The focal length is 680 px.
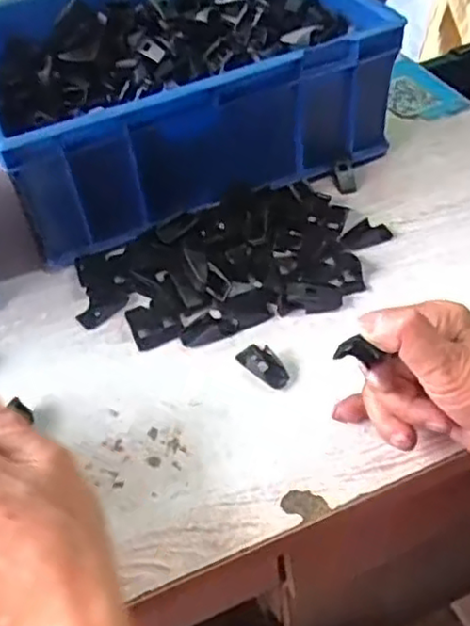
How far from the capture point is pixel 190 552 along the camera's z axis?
39.1cm

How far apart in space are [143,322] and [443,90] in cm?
41.1

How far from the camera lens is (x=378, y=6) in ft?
1.800

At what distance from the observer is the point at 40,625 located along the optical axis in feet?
1.016

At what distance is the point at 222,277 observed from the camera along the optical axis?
19.50 inches

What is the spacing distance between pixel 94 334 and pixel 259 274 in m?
0.133

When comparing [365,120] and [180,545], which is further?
[365,120]

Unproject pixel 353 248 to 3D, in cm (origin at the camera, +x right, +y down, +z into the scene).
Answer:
(9.5, -5.1, 54.1)

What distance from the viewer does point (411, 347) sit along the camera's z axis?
0.348 m

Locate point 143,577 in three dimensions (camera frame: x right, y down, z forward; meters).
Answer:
(-0.051, 0.147, 0.382)

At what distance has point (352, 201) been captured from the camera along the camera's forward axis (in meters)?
0.579

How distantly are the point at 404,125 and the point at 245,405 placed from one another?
0.352 m

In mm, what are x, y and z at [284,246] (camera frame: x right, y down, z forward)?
(39, -53, 532)

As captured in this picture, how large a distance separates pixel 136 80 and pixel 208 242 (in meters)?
0.219

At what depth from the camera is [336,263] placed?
1.736 feet

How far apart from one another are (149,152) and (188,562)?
0.983 ft

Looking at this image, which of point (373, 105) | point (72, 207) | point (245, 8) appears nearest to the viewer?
point (72, 207)

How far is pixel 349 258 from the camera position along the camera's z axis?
1.731 ft

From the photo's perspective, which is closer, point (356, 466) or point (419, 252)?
point (356, 466)

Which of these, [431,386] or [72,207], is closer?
[431,386]

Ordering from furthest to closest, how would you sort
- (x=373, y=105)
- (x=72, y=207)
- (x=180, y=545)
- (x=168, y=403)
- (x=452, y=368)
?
(x=373, y=105)
(x=72, y=207)
(x=168, y=403)
(x=180, y=545)
(x=452, y=368)

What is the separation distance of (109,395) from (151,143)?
19.4 centimetres

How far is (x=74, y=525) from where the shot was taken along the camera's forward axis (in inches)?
12.96
